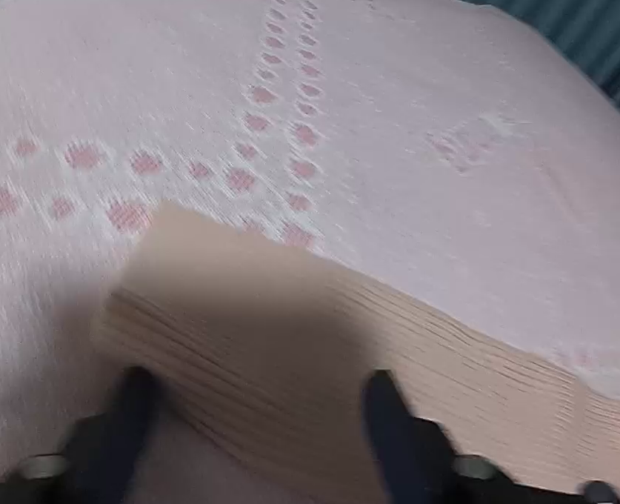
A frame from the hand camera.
Depth-wise, which is further back, the spot at <421, 369> or the spot at <167, 442>? Tell me briefly.
=> The spot at <421, 369>.
Depth-wise, which is further back, the spot at <67, 147> or the spot at <190, 0>? Tell me briefly.
=> The spot at <190, 0>.
Depth-wise, which is further back, the spot at <532, 296> or the spot at <564, 434>? Tell me briefly.
=> The spot at <532, 296>.
Please report the distance between the lens and the spot at <181, 155>. No need to be exact. Tell me briefly.
=> It's roughly 7 in from the lens.
I need the actual distance from the spot at <421, 369> to the spot at <67, 147>, not the on-screen one. No need to be exact. Tell me briefly.
=> roughly 6 in
